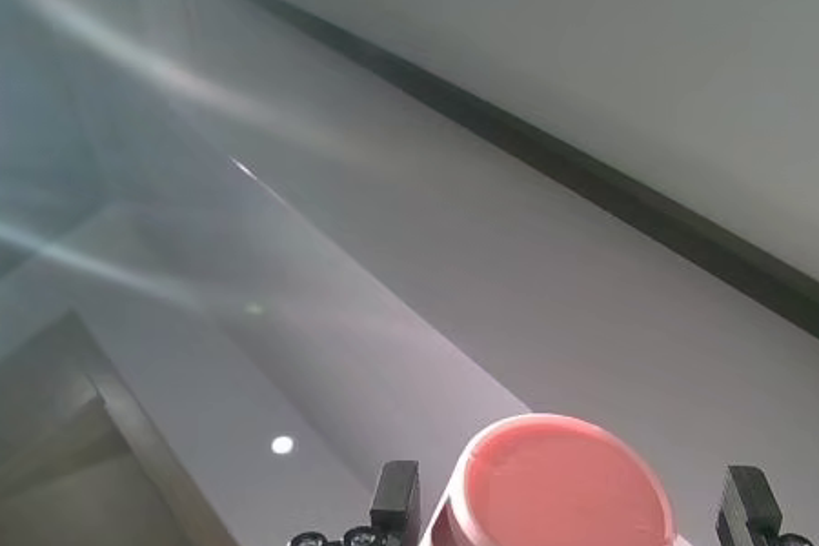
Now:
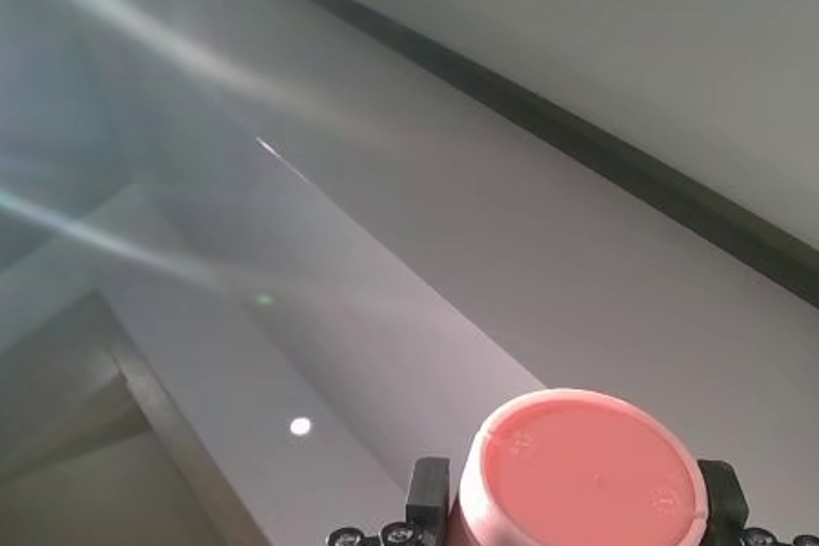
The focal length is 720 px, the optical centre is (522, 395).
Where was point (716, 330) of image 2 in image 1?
[691, 343]
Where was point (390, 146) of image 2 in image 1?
[367, 166]
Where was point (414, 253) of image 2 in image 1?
[392, 272]
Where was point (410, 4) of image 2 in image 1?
[386, 26]
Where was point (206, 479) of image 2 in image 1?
[186, 500]
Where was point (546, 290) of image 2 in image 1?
[524, 306]
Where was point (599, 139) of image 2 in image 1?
[574, 157]
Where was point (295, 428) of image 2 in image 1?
[277, 447]
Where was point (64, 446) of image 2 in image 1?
[41, 469]
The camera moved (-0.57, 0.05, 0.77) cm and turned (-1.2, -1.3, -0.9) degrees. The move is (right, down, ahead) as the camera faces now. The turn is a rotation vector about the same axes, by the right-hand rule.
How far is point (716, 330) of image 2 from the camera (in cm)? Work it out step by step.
Same point in image 1: (691, 343)
Lens distortion: small
Corrected for the turn = (691, 343) rotated by (1.2, 1.3, 0.9) degrees = (710, 330)
Shift in x = 710 − 716 = -6 px, too small to triangulate
Estimated depth ≈ 85.7 cm
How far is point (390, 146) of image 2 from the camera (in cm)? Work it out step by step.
Same point in image 1: (367, 166)
Lens distortion: small
Corrected for the turn = (367, 166) rotated by (1.2, 1.3, 0.9) degrees = (387, 148)
Shift in x = 387 − 390 = -3 px, too small to triangulate
Estimated depth ≈ 113.7 cm
